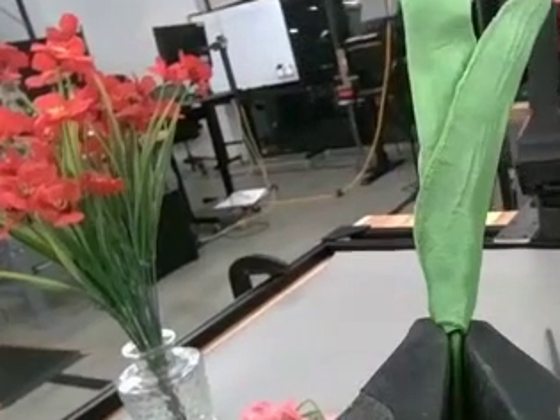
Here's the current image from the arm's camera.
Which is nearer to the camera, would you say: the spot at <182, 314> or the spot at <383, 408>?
spot at <383, 408>
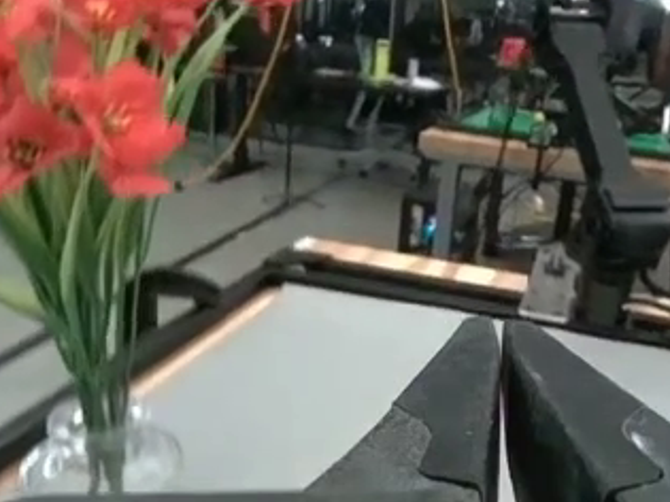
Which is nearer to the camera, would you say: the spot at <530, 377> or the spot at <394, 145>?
spot at <530, 377>
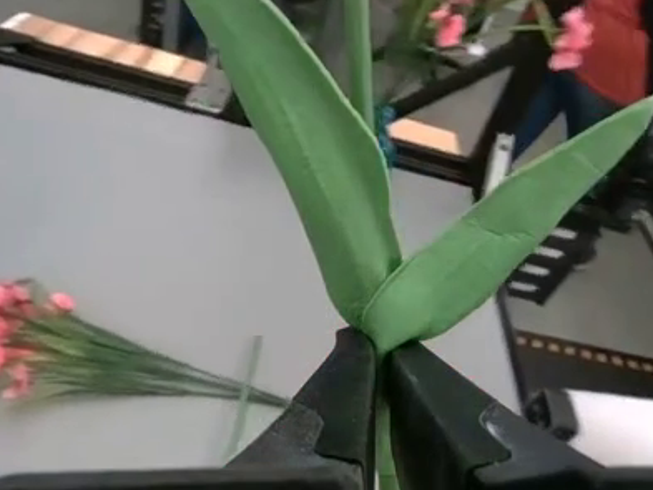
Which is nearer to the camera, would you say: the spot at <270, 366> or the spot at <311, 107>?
spot at <311, 107>
